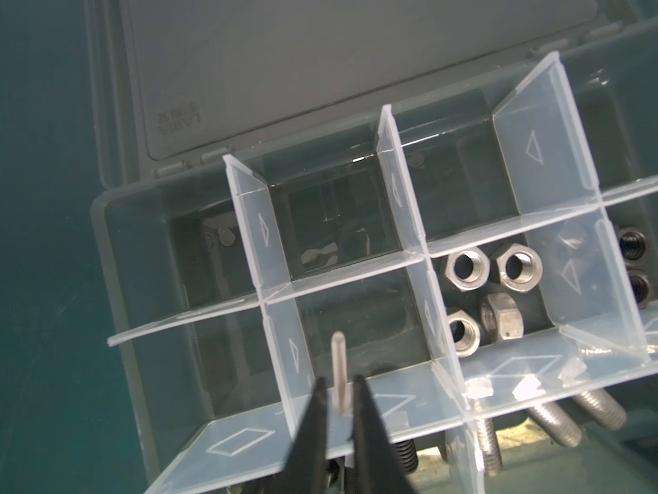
Q: Please determine how far apart point (x=288, y=320) and point (x=394, y=68) are. (in inches) A rough figure will do.
A: About 6 inches
Q: Depth estimate for point (x=192, y=408), please. (in inches) A rough figure will do.
A: About 7 inches
Q: Depth to point (x=584, y=445), please. (in inches) A rough figure will do.
A: About 6 inches
